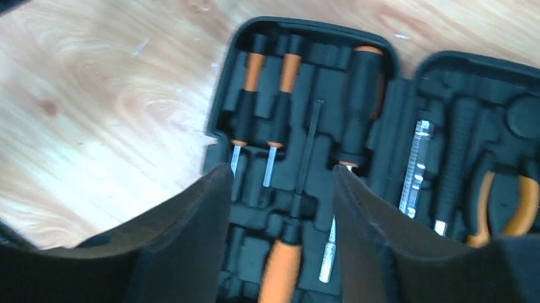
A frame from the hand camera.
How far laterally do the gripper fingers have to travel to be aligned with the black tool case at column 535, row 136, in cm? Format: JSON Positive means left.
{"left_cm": -20.4}
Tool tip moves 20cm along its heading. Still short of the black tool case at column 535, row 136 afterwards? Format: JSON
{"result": false}
